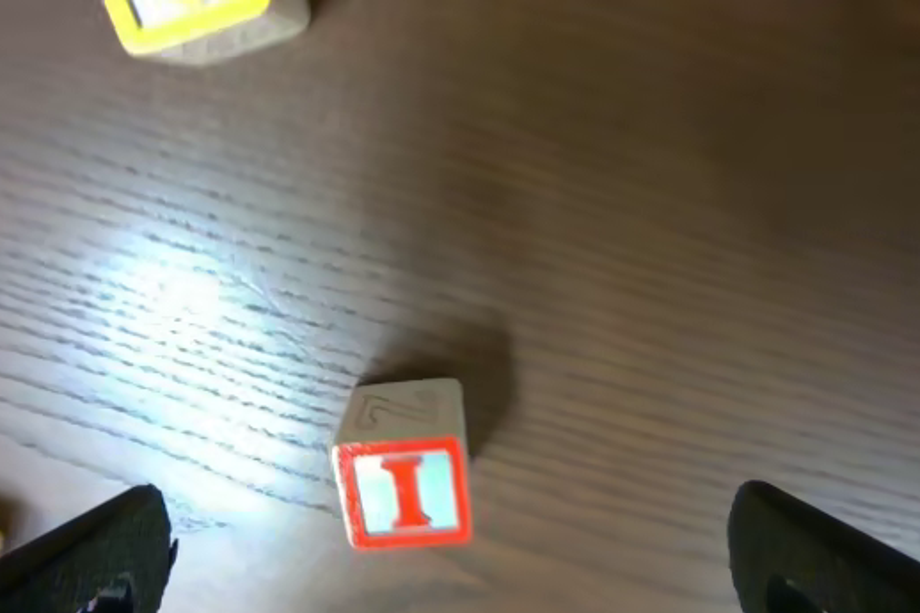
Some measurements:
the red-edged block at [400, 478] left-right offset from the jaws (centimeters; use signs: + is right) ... -0.9
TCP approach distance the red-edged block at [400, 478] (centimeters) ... 3.4
